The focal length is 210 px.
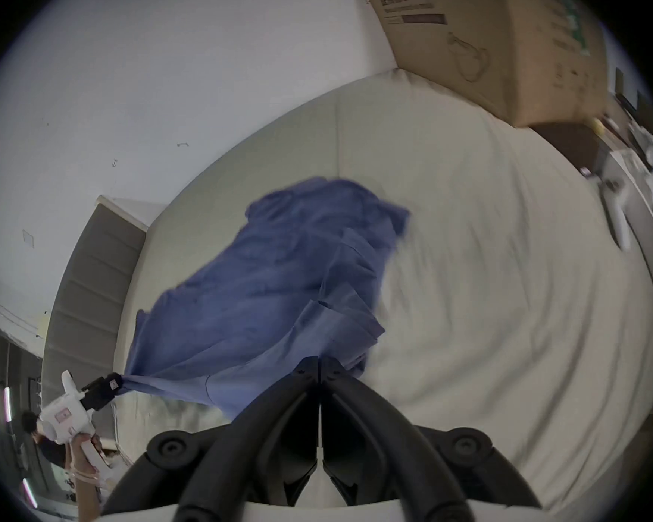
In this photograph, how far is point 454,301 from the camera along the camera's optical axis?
7.65 inches

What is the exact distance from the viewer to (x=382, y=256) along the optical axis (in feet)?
0.806

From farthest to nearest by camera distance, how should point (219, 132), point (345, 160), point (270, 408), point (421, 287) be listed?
1. point (219, 132)
2. point (345, 160)
3. point (421, 287)
4. point (270, 408)

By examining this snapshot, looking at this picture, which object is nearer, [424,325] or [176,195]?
[424,325]

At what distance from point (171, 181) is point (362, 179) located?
0.971m

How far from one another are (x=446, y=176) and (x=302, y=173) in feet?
0.890

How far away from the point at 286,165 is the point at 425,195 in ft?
1.057

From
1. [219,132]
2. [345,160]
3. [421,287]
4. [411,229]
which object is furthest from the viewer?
[219,132]

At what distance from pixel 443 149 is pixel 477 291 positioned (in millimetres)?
244

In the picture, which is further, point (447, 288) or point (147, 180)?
point (147, 180)

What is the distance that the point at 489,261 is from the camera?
7.61 inches

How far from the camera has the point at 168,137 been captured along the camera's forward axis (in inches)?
24.89

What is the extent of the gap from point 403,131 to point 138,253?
4.166 ft

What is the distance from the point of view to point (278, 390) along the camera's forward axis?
7.3 centimetres

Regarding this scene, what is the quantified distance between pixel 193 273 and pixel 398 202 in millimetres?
440

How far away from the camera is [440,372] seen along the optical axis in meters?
0.168

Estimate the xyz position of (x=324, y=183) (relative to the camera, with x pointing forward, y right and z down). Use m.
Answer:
(0.349, -0.003, -0.133)

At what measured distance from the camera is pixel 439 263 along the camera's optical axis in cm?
21.9

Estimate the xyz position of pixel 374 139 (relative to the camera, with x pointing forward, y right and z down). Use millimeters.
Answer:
(369, 96, -239)

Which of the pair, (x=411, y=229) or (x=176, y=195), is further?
(x=176, y=195)

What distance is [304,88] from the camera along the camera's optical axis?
62.9 centimetres

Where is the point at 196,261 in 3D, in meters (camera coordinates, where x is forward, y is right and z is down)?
(0.441, -0.307, -0.002)

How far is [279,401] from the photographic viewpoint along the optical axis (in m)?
0.066
